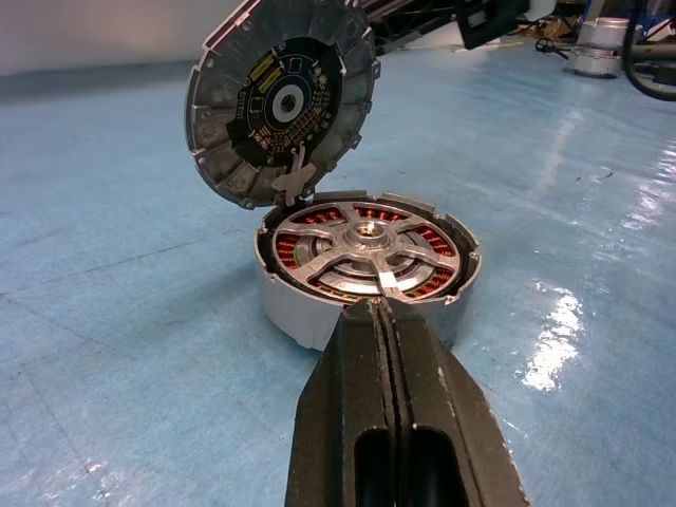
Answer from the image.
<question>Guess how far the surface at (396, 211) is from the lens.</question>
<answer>20.0 centimetres</answer>
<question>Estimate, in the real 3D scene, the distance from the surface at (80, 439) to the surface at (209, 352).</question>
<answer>5.0 centimetres</answer>
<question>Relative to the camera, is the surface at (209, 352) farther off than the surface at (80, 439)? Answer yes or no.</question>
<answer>Yes</answer>
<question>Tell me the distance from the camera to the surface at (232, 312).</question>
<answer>18.2 centimetres</answer>
